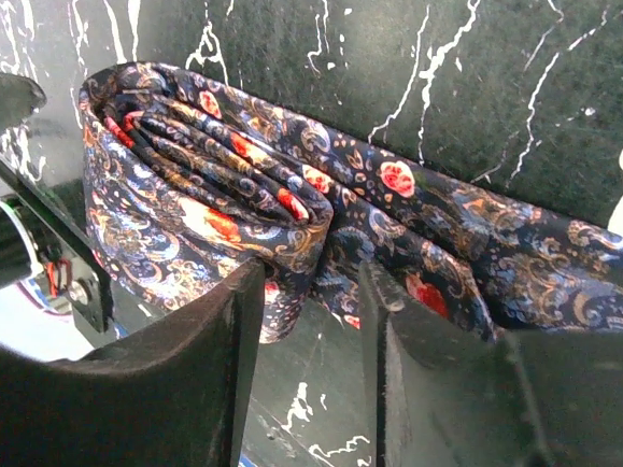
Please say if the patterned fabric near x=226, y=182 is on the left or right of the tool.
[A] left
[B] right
[A] left
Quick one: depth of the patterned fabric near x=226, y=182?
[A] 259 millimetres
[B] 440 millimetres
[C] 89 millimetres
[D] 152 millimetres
[D] 152 millimetres
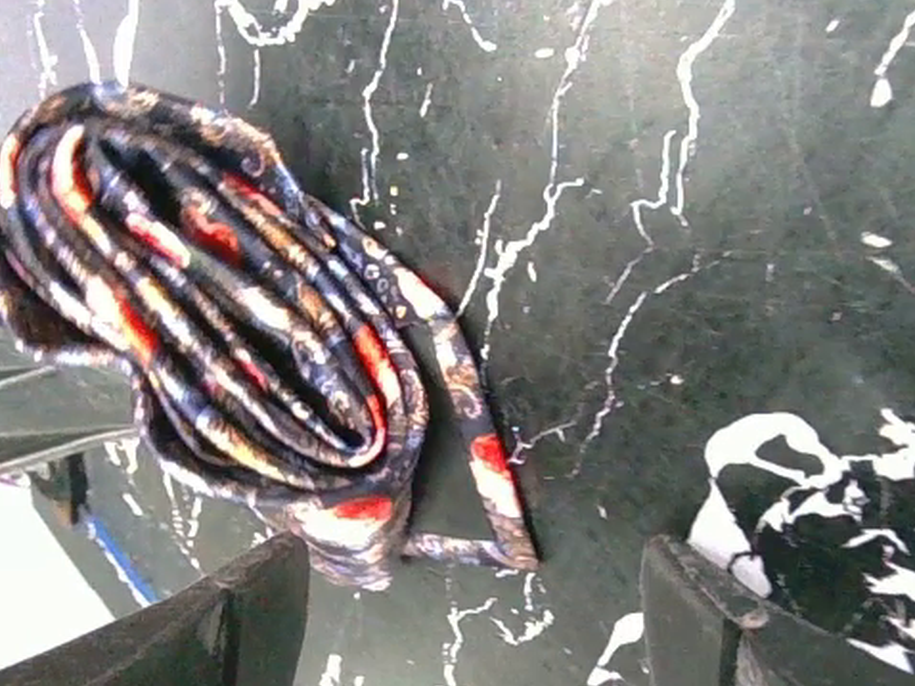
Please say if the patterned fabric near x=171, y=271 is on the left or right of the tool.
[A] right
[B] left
[B] left
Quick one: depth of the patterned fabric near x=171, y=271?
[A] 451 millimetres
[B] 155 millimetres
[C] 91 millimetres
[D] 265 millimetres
[B] 155 millimetres
